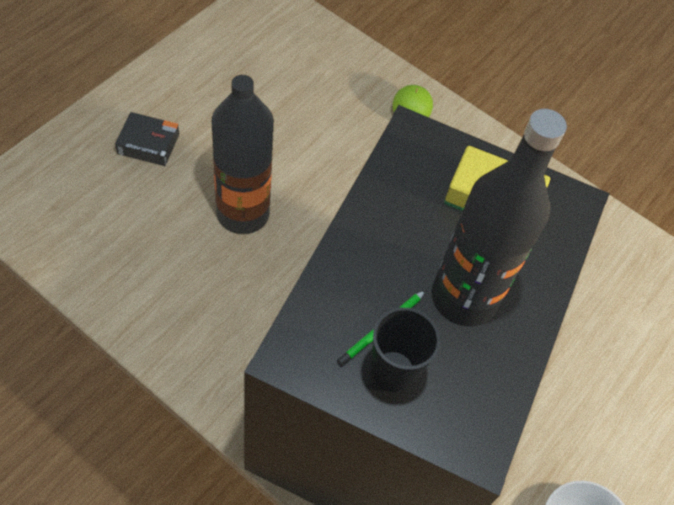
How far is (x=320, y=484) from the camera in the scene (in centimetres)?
106.4

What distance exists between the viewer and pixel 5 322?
2.005 metres

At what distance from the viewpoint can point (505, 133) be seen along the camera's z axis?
1521 millimetres

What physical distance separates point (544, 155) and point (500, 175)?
0.056 m

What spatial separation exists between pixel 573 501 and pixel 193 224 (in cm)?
71.1

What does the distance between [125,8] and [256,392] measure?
1.965 meters

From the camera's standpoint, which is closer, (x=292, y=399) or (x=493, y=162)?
(x=292, y=399)

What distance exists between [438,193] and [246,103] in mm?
301

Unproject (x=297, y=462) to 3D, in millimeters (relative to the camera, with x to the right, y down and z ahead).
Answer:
(-48, 258, 1033)

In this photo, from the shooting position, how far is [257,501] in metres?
1.847

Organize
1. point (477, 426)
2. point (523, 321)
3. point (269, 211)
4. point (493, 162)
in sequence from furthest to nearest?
1. point (269, 211)
2. point (493, 162)
3. point (523, 321)
4. point (477, 426)

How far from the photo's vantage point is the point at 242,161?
1.191 metres

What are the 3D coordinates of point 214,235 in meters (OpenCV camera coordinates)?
(-0.197, -0.028, 1.355)

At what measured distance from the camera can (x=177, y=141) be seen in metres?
1.443

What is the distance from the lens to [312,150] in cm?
146.1

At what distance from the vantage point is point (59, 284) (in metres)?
1.285

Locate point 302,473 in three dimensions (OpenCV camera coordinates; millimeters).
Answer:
(-43, 278, 1060)

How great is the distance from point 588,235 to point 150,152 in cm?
73.5

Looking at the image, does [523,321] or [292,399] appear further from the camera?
[523,321]

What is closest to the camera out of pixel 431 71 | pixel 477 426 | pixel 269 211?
pixel 477 426

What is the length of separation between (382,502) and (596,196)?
17.81 inches

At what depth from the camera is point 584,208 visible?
101.7cm
